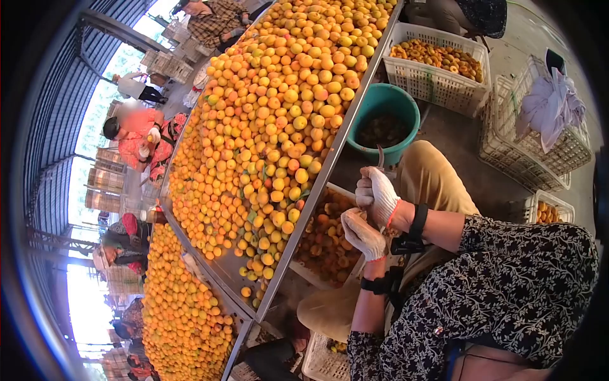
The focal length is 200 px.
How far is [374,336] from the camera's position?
1.012ft

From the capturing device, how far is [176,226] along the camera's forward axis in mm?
779

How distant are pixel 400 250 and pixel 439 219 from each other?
98 millimetres

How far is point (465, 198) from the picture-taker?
35.1 cm

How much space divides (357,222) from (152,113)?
156.5 cm

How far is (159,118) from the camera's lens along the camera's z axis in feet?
3.189

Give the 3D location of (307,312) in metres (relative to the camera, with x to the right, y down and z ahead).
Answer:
(-0.016, 0.333, 0.481)

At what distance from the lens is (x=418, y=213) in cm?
32.9

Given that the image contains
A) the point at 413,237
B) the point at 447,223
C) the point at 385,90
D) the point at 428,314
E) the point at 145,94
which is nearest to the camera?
the point at 428,314

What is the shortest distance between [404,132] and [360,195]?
536 mm

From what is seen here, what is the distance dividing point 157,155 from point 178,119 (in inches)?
12.67

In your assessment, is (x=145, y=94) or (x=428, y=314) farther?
(x=145, y=94)

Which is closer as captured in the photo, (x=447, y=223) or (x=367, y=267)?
(x=447, y=223)

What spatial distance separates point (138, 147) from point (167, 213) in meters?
0.584

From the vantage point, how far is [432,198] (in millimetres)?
378

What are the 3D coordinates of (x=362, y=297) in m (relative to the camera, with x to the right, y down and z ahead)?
(0.106, 0.217, 0.363)

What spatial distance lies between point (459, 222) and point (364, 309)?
261 mm

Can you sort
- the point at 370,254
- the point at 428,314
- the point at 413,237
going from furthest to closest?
the point at 370,254
the point at 413,237
the point at 428,314

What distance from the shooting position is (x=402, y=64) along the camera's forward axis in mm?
647

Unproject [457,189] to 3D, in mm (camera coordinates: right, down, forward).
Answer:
(329, -13, 352)

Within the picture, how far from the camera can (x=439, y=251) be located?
1.240ft

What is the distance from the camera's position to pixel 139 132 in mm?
929
